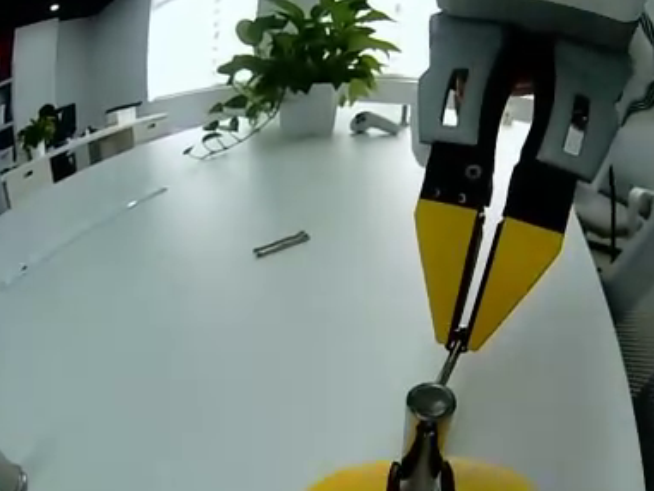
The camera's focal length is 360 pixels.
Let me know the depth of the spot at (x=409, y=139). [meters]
Depth: 0.804 meters.
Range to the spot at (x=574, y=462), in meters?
Approximately 0.111 meters.
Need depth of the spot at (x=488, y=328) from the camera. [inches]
Depth: 4.2 inches.
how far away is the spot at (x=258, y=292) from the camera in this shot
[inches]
It's 9.9 inches away.
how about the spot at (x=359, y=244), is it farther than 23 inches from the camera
No
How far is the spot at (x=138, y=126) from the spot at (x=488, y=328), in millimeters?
3256 millimeters or so.
